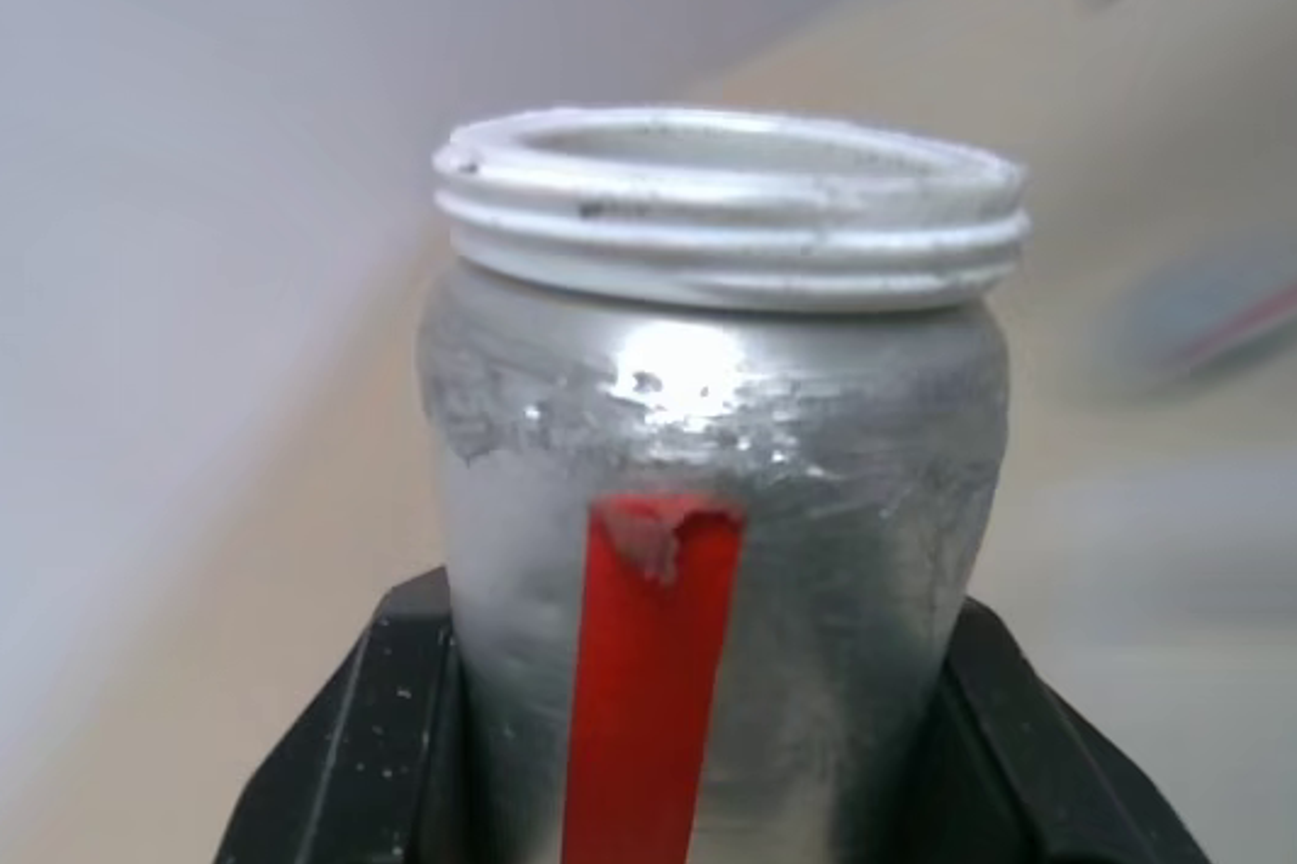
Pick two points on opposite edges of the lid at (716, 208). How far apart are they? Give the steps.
True span ≈ 3.8 cm
Edges: (441, 187), (1026, 232)
Span in the image = √((1026 − 441)² + (232 − 187)²) = 587 px
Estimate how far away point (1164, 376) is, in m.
0.26
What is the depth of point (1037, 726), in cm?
6.7
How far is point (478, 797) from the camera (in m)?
0.07
